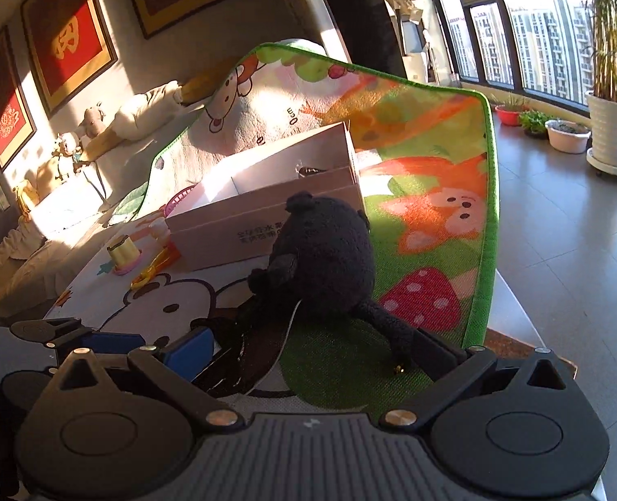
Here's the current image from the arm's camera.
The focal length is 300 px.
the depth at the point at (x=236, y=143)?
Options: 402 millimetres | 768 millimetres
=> 768 millimetres
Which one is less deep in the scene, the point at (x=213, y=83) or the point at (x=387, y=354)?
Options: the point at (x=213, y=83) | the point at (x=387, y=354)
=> the point at (x=387, y=354)
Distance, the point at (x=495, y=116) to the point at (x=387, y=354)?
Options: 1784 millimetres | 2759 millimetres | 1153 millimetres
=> 2759 millimetres
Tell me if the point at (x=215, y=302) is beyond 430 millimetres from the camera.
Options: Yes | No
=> No
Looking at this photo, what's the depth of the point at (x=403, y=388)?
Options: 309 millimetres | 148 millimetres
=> 148 millimetres
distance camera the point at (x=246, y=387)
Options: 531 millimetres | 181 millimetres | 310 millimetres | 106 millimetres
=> 181 millimetres
